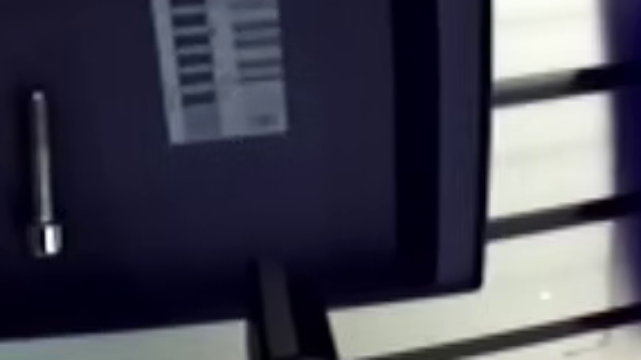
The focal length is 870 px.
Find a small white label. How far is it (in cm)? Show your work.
Pixel: (214, 14)
Edge pixels: (160, 65), (281, 50)
Apparent size = √((281 − 160)² + (65 − 50)²) = 122 px
Physical size ≈ 3.5 cm
Distance = focal length × physical size ÷ apparent size = 870 × 3.5 ÷ 122 = 25.0 cm
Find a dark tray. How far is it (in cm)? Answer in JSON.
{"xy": [309, 172], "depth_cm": 26.7}
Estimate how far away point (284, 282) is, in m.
0.153
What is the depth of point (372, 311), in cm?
30.0
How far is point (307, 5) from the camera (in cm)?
24.4
